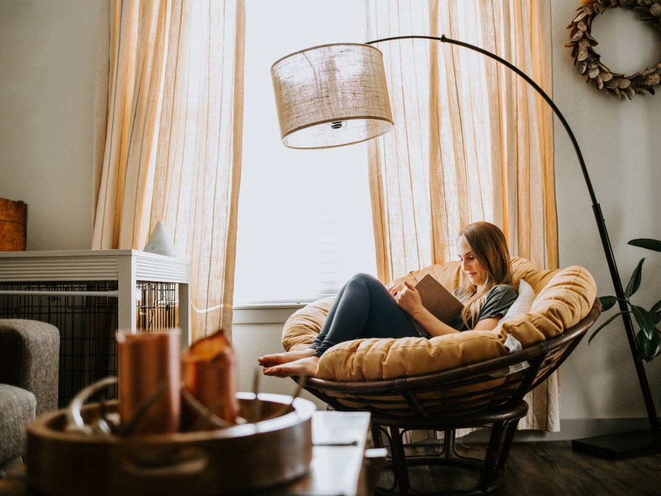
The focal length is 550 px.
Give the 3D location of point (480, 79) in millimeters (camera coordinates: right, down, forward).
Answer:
(711, -798, 2598)

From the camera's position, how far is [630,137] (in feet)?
8.64

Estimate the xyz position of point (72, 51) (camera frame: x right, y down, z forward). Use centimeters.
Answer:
(-133, -101, 284)

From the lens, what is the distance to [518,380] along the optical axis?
1.56 meters

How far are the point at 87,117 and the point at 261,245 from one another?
3.62ft

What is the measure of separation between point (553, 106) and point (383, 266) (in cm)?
100

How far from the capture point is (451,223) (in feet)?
8.27

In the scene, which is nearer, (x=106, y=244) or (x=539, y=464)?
(x=539, y=464)

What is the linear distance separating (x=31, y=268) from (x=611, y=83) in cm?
264

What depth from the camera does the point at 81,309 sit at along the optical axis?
2.55 metres

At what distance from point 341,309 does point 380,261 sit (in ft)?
1.84

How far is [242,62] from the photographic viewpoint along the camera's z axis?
2667 millimetres

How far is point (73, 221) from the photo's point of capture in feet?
9.07

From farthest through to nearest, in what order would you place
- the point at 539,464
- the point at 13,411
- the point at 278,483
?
the point at 539,464 → the point at 13,411 → the point at 278,483

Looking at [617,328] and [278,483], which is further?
[617,328]

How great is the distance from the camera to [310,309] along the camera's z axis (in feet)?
7.34

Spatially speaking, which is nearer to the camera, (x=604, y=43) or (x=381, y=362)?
(x=381, y=362)

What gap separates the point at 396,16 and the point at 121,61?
4.41 feet

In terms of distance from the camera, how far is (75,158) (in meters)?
2.80

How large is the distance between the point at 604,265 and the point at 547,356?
48.5 inches

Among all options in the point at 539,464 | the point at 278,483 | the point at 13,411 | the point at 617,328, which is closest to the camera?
the point at 278,483

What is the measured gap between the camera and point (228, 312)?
254 cm

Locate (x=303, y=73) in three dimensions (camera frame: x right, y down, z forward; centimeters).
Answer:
(-9, -61, 192)
